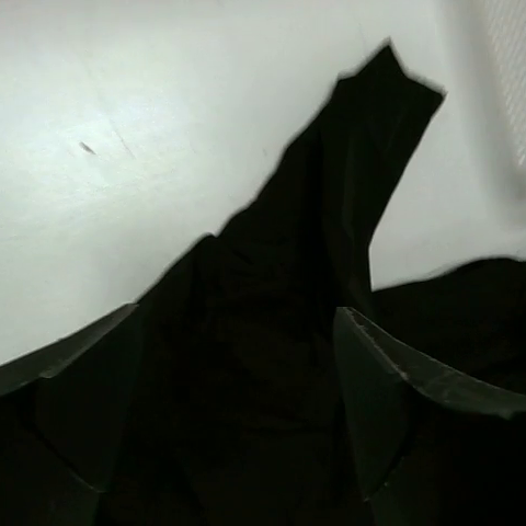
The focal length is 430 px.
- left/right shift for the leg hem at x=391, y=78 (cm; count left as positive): -13.3
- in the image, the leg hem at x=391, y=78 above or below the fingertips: above
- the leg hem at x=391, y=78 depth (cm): 39.5
